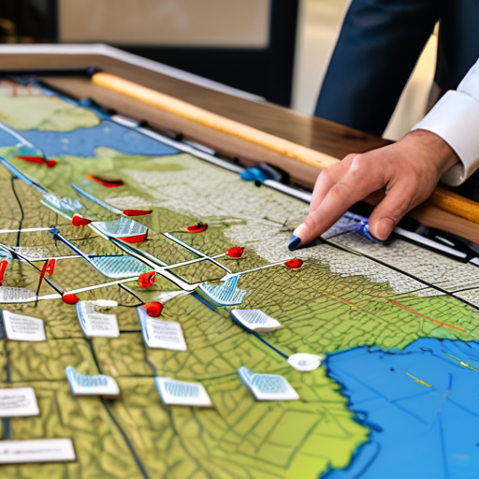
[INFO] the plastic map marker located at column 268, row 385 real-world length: 5 centimeters.
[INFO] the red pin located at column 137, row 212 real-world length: 3 centimeters.
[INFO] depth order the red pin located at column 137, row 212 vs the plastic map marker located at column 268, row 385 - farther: The red pin.
